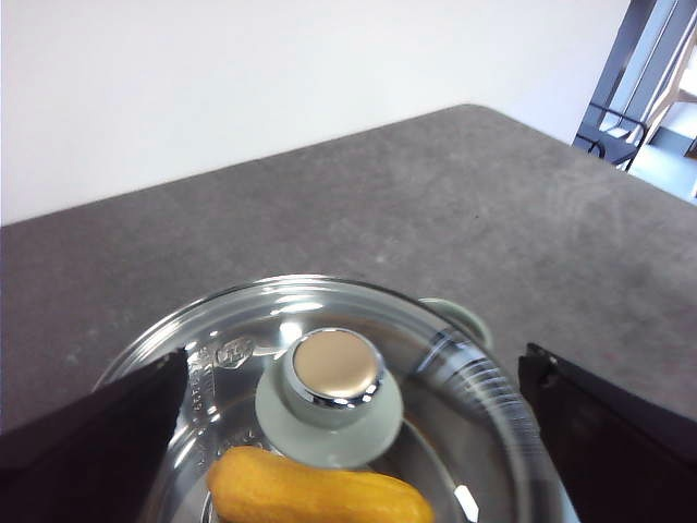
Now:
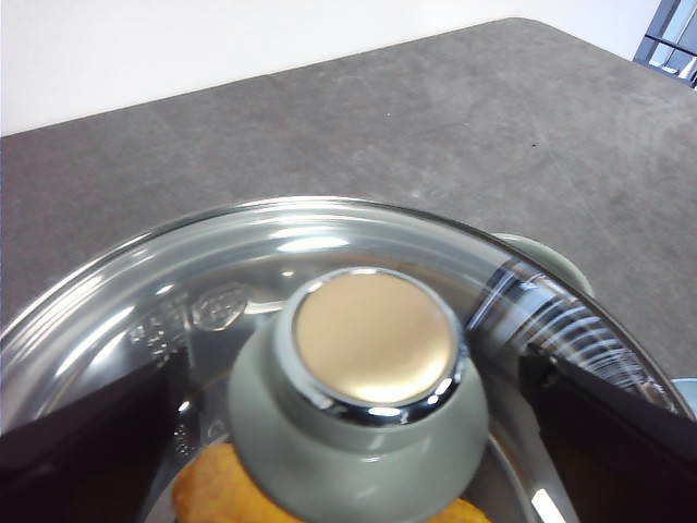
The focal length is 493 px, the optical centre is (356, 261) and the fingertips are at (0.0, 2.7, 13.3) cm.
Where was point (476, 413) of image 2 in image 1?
[393, 407]
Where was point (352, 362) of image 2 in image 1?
[324, 377]
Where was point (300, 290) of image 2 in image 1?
[296, 340]
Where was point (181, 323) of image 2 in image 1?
[210, 362]
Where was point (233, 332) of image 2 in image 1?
[246, 370]
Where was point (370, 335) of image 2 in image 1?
[334, 364]
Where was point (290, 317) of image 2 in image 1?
[291, 356]
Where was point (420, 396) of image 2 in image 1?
[359, 394]
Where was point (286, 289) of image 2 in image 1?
[280, 340]
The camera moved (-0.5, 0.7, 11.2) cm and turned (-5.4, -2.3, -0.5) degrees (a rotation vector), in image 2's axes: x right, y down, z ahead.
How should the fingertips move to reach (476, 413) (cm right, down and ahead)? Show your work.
In image 1: (393, 407)
Lens distortion: small
With the camera's turn undone = (393, 407) rotated by (5.4, 2.3, 0.5) degrees = (411, 359)
Disparity in x = 411 - 476 = -65 px
Pixels from centre = 411 - 356 = 55 px
Depth = (focal length * move right - pixels from centre * move ahead) / disparity = (493 * (-0.5) - 55 * 11.2) / (-65) = (-246.5 - 616) / (-65) = -862.5 / (-65) = 13.3 cm
Right of the camera = (x - centre x) * depth / focal length = (476 - 356) * 13.3 / 493 = 3.2 cm
Down from the camera = (y - centre y) * depth / focal length = (413 - 261) * 13.3 / 493 = 4.1 cm
Offset = (right, down, depth) - fingertips = (3.2, 4.1, 13.3) - (0.0, 2.7, 13.3) = (3.2, 1.4, 0.0) cm
Between the fingers? maybe
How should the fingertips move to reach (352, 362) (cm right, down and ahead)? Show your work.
In image 1: (324, 377)
Lens distortion: small
With the camera's turn undone = (324, 377) rotated by (5.4, 2.3, 0.5) degrees = (343, 329)
Disparity in y = 329 - 362 = -33 px
Pixels from centre = 329 - 261 = 68 px
Depth = (focal length * move down - pixels from centre * move ahead) / disparity = (493 * 0.7 - 68 * 11.2) / (-33) = (345.1 - 761.6) / (-33) = -416.5 / (-33) = 12.6 cm
Right of the camera = (x - centre x) * depth / focal length = (352 - 356) * 12.6 / 493 = -0.1 cm
Down from the camera = (y - centre y) * depth / focal length = (362 - 261) * 12.6 / 493 = 2.6 cm
Offset = (right, down, depth) - fingertips = (-0.1, 2.6, 12.6) - (0.0, 2.7, 13.3) = (-0.1, -0.1, -0.7) cm
Between the fingers? yes
